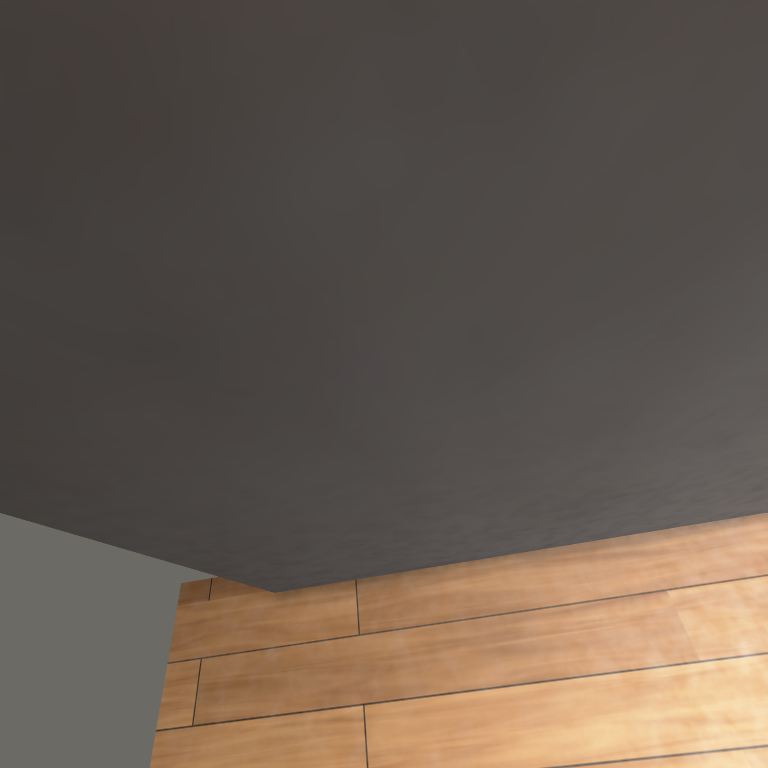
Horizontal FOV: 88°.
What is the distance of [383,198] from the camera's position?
0.215 m

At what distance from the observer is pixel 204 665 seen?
105.8 cm

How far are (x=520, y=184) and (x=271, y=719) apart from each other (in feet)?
4.060

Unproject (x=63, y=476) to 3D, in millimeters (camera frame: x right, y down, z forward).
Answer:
(-348, 100, 429)

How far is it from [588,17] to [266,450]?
1.342 ft

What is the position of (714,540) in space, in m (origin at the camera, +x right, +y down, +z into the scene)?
(0.814, 0.385, 0.973)

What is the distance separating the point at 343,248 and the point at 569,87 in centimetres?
13.5

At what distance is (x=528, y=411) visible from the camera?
1.396 ft

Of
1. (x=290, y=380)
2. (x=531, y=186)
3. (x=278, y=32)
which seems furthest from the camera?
(x=290, y=380)

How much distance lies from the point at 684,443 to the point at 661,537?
61.5 centimetres

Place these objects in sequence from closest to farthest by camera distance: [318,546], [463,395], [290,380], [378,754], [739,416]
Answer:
[290,380], [463,395], [739,416], [318,546], [378,754]

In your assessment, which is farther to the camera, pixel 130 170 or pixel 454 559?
pixel 454 559

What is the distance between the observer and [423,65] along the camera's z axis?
0.555 ft

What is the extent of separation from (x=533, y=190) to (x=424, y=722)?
110.8 cm

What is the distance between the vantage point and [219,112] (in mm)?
175

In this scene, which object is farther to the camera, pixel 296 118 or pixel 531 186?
pixel 531 186

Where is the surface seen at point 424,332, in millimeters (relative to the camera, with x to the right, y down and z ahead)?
(31, -40, 306)

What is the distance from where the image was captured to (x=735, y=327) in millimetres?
345

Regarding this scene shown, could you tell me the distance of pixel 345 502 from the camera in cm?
58.9

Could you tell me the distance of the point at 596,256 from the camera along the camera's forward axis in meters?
0.264

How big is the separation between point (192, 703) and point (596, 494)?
1115mm

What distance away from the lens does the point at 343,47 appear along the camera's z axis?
0.161 meters

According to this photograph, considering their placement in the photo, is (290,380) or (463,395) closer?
(290,380)
